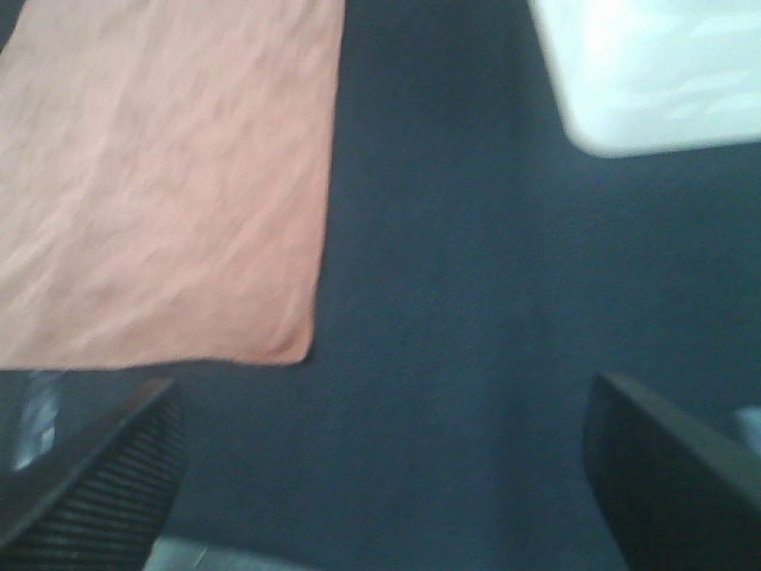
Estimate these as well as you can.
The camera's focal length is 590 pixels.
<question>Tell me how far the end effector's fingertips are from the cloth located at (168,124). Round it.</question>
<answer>~0.41 m</answer>
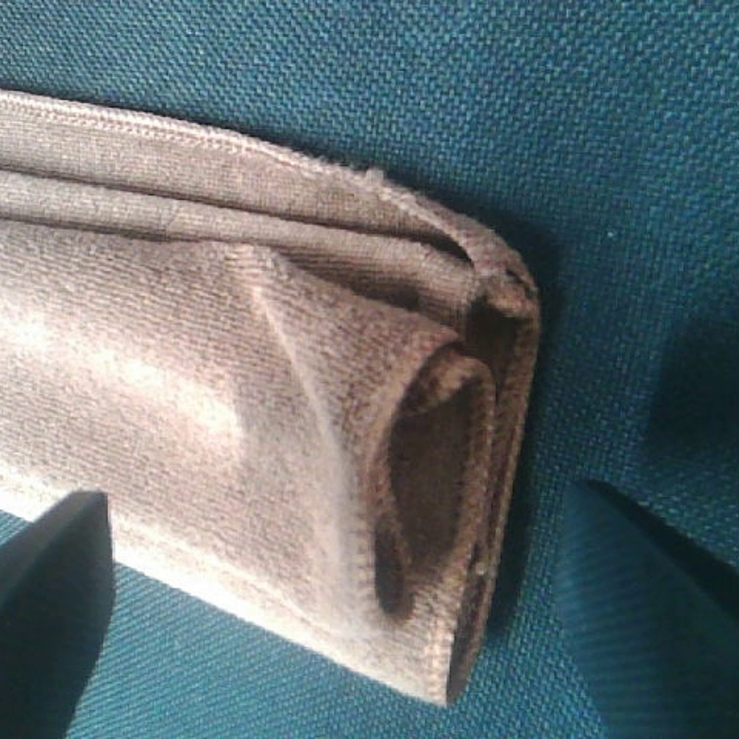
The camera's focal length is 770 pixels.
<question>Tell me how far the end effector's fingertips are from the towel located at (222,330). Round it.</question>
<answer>~0.04 m</answer>
